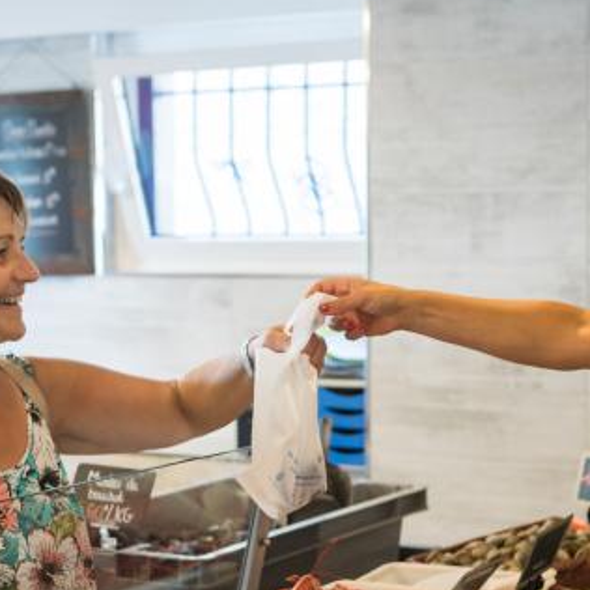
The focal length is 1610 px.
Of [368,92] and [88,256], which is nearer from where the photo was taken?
[368,92]

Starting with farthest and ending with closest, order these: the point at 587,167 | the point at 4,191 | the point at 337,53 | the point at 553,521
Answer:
the point at 337,53 > the point at 587,167 > the point at 553,521 > the point at 4,191

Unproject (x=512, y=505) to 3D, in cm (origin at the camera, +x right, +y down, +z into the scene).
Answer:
(81, 78, 594)

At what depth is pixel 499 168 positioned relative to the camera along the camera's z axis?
5955mm

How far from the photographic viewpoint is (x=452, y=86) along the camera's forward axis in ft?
19.8

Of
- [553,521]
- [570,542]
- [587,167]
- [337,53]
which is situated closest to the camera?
[553,521]

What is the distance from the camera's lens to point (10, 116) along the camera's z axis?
814 cm

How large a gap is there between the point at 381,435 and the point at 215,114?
89.4 inches

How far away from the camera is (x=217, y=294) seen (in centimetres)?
768

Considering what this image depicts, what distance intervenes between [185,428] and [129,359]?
16.5 feet

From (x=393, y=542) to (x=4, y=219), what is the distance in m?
1.41

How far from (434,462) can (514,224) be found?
958 mm

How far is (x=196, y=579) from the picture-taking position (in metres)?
2.62

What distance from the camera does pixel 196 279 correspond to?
25.4 ft

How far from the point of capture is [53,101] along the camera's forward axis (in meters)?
8.01

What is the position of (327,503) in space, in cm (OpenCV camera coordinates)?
(7, 43, 330)

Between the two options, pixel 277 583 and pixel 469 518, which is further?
pixel 469 518

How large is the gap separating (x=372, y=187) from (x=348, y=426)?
1.15 meters

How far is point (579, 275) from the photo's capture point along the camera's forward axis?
577 centimetres

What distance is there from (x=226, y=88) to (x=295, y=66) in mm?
400

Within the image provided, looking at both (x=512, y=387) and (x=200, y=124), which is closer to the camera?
(x=512, y=387)

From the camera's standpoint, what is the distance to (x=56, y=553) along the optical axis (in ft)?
7.69

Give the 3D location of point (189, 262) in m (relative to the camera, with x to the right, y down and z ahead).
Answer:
(-0.51, -0.16, 7.88)
